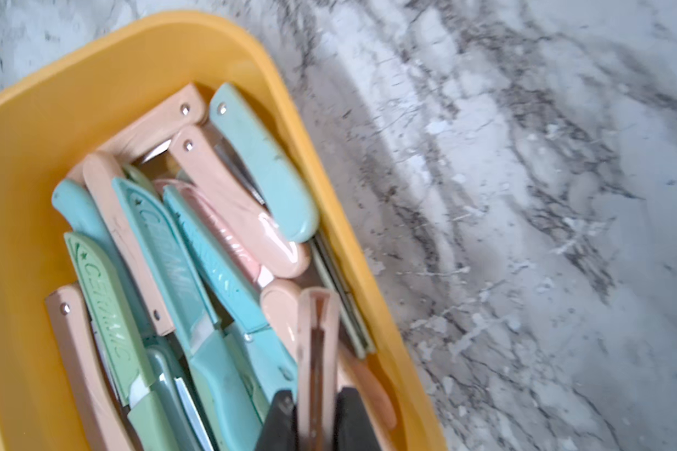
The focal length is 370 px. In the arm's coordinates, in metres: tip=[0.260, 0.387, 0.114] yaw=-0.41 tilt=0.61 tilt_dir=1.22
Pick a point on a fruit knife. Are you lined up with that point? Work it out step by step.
Fruit knife: at (317, 331)
Where the gripper would land if it went straight down: (308, 412)
Gap right in the image ~ 0.003 m
Gap up in the image ~ 0.023 m
Image right, in the arm's axes = (cos(yaw), sin(yaw)) = (cos(-0.41), sin(-0.41)) = (0.917, -0.399)
Image up, in the arm's axes = (-sin(yaw), cos(yaw)) = (0.399, 0.917)
Move = gap right * image right + gap up * image up = 0.003 * (0.917, -0.399) + 0.023 * (0.399, 0.917) = (0.012, 0.020) m
New position = tip + move = (0.260, 0.387) + (0.012, 0.020) = (0.272, 0.407) m
Length of the move = sqrt(0.012**2 + 0.020**2) = 0.023 m
Lined up (within 0.02 m)? 0.023 >= 0.02, so no
